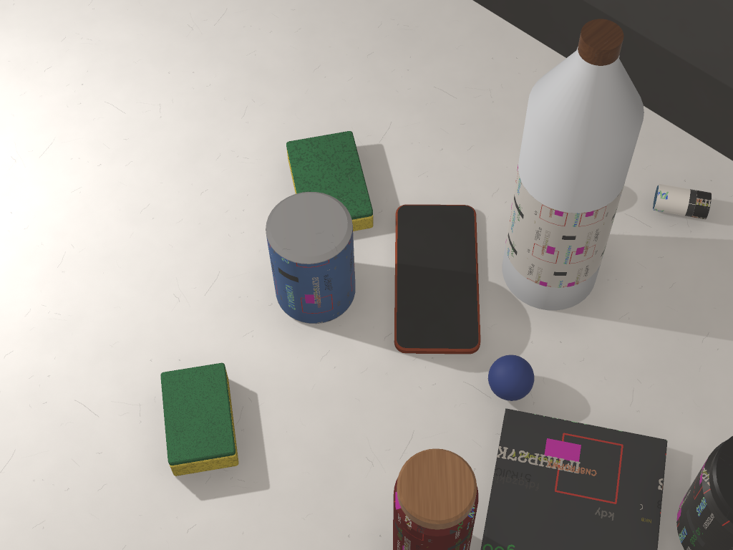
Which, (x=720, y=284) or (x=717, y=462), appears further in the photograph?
(x=720, y=284)

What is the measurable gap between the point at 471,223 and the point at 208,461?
338 millimetres

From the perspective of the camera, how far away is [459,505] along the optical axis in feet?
2.588

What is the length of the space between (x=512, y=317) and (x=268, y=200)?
10.46 inches

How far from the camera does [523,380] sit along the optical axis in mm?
965

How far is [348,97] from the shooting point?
46.47 inches

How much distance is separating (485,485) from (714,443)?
20.0cm

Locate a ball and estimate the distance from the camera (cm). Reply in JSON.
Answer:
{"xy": [511, 377], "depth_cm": 96.3}

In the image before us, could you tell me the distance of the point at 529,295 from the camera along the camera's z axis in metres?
1.031

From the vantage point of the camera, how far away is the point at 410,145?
1145 mm

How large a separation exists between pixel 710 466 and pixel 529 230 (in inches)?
9.48

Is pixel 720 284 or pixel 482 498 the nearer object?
pixel 482 498

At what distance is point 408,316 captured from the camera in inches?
40.56

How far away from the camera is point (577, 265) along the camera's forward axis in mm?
978

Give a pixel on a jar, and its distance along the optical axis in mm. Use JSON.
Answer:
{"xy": [434, 503], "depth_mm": 790}

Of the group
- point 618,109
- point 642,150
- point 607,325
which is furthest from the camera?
point 642,150

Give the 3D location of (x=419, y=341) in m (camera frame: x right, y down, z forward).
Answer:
(0.047, 0.059, 1.017)

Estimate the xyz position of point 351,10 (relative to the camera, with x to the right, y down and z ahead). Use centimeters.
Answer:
(-1.7, -29.0, 124.6)

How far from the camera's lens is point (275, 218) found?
96.6cm
